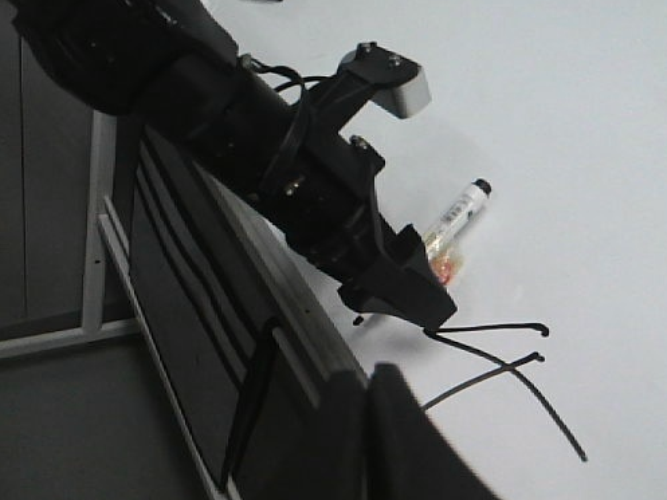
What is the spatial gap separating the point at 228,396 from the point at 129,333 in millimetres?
739

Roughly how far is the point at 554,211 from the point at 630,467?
16.3 cm

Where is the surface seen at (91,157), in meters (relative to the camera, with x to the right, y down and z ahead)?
(-0.389, -0.150, 1.087)

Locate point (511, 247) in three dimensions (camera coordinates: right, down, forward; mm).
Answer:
(117, -2, 425)

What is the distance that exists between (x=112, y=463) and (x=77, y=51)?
43.27 inches

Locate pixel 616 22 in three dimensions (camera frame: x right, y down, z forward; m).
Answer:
(0.205, -0.165, 0.466)

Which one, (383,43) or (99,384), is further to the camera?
(99,384)

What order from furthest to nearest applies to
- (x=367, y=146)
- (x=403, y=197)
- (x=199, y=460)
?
1. (x=199, y=460)
2. (x=403, y=197)
3. (x=367, y=146)

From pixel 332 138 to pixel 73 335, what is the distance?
117.2 cm

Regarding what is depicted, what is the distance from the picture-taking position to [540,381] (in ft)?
1.242

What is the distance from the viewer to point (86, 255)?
1237 mm

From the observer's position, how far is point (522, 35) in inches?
19.65

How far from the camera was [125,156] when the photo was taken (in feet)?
3.499

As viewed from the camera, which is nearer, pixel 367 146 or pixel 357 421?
pixel 357 421

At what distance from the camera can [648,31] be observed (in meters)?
0.451

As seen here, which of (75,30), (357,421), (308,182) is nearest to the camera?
(357,421)

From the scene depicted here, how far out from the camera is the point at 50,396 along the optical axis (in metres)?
1.320

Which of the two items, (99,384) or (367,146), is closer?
(367,146)

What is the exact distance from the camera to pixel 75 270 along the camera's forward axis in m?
1.257

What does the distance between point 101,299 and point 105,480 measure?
1.104 feet

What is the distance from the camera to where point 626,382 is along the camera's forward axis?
0.358 metres

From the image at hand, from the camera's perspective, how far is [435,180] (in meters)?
0.475

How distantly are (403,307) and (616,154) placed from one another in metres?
0.187
